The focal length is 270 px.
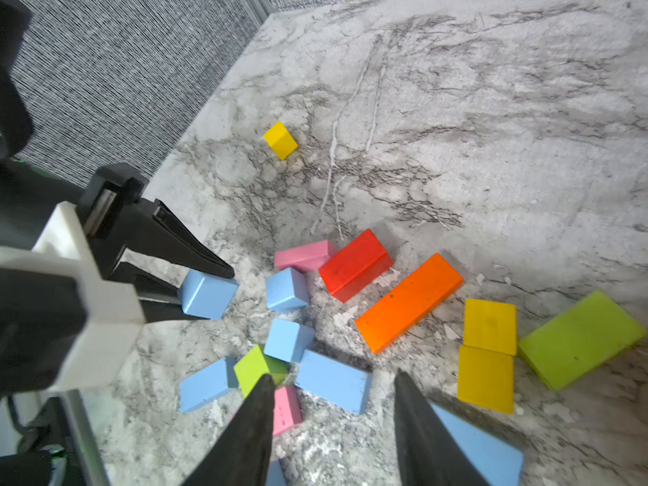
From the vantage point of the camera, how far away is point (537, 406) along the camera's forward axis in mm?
174

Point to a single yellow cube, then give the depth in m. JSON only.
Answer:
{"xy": [280, 140], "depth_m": 0.369}

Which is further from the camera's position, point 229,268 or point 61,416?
point 61,416

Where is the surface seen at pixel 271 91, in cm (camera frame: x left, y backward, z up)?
(9.3, -48.3, 25.3)

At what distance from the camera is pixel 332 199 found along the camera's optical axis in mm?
321

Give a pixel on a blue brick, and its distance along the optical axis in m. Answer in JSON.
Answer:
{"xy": [334, 381], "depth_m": 0.224}

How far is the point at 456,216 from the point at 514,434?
0.155 metres

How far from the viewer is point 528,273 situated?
20.4 centimetres

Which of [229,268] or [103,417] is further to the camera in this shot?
[103,417]

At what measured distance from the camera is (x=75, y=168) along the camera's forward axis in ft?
1.700

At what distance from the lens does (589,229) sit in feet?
0.644

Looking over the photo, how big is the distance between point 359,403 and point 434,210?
0.171 metres

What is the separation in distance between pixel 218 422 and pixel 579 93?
44.8 cm

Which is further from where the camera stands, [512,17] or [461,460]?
[512,17]

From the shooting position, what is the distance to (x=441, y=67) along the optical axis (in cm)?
32.5

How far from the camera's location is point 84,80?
494 millimetres

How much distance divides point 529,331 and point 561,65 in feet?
0.812

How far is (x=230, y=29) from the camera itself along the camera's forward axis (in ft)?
2.125

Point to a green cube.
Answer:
(258,367)

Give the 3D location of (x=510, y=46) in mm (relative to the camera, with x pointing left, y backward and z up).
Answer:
(-209, -291, 205)
